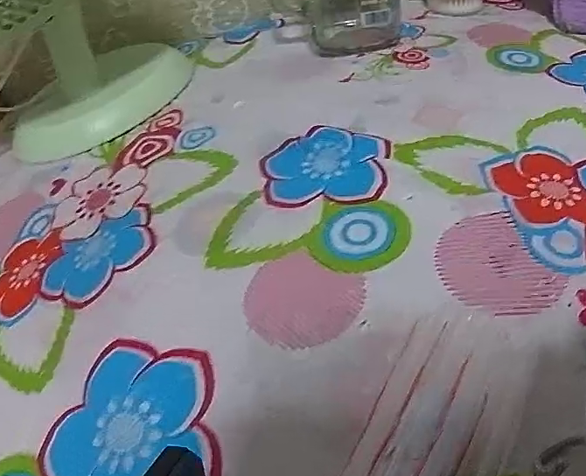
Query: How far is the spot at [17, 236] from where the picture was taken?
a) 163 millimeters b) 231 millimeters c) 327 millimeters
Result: c
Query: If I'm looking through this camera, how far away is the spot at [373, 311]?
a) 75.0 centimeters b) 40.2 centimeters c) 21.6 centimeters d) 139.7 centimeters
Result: c
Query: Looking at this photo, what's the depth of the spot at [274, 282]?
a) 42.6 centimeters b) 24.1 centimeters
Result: b
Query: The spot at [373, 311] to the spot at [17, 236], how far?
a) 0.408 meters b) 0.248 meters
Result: b
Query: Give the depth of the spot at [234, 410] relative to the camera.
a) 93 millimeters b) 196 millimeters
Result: b
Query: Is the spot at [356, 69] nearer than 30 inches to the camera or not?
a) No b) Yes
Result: b
